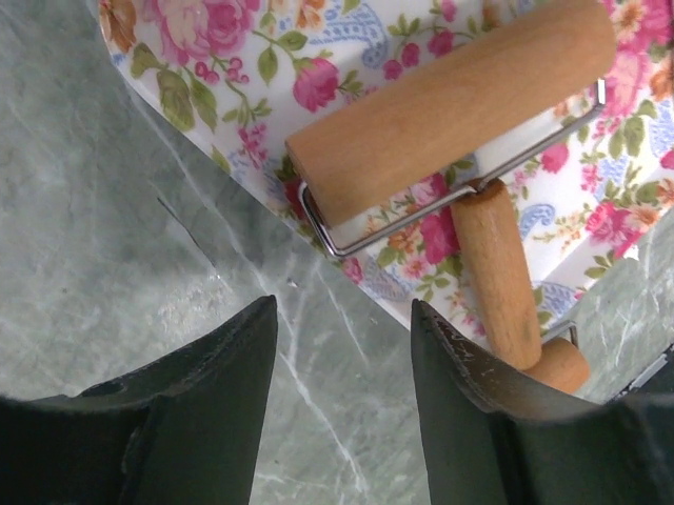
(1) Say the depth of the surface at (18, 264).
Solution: 13.9 cm
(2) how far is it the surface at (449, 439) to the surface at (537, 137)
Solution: 14.1 cm
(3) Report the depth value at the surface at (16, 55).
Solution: 11.8 cm
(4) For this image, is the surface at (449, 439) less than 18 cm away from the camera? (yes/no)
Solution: yes
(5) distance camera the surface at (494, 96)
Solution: 13.1 cm
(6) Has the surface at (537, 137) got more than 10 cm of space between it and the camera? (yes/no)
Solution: yes
